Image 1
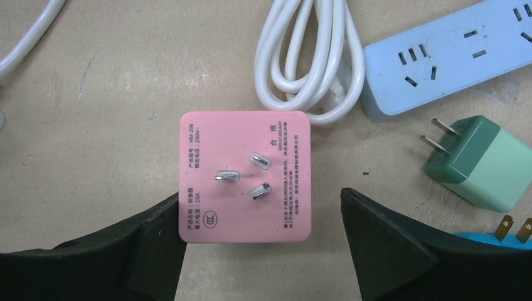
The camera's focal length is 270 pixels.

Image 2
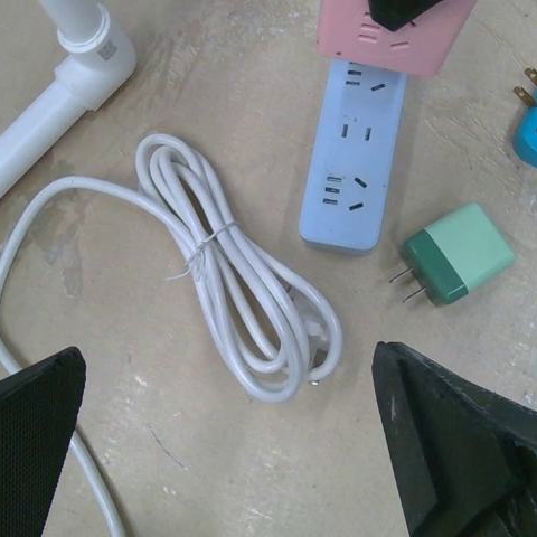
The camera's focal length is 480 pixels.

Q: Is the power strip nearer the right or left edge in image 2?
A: right
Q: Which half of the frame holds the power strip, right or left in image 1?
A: right
